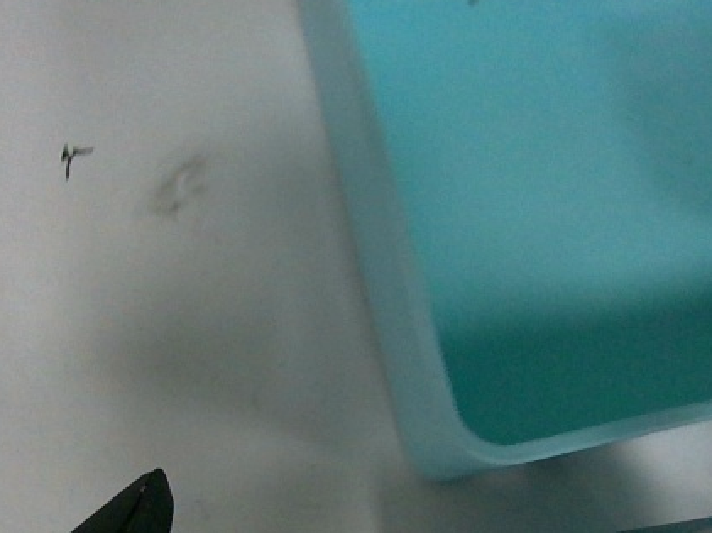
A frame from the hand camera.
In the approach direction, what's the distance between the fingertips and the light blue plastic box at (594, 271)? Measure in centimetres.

18 cm

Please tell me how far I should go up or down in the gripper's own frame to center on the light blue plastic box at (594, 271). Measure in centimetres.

5 cm down

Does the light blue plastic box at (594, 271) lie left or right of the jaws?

right

